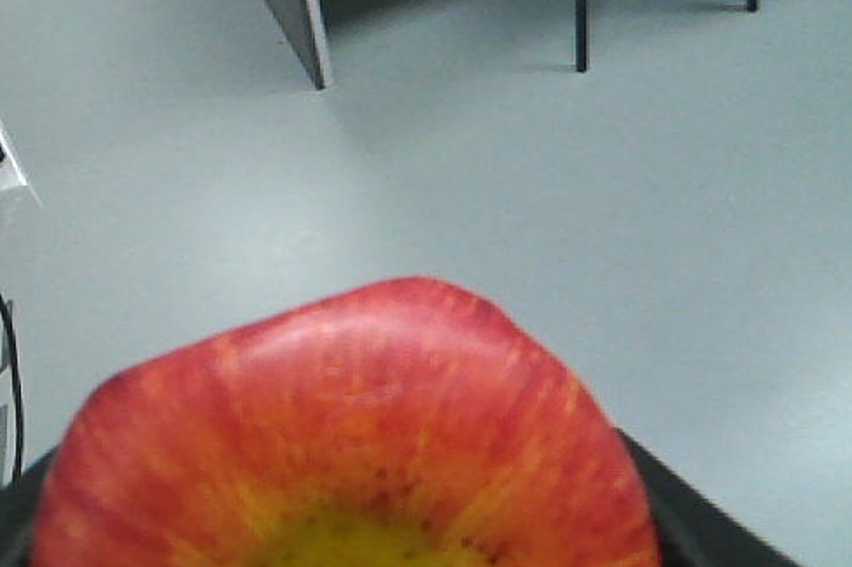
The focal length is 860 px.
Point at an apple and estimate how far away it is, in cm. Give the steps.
Pixel: (354, 438)
Edges: (42, 497), (646, 497)
Apparent size = 646 − 42 = 604 px
Real size ≈ 6.4 cm
Distance = focal length × real size / apparent size = 860 × 6.4 / 604 = 9.1 cm
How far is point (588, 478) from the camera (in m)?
0.090
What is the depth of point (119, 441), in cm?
8.8
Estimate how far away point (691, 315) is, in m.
1.277
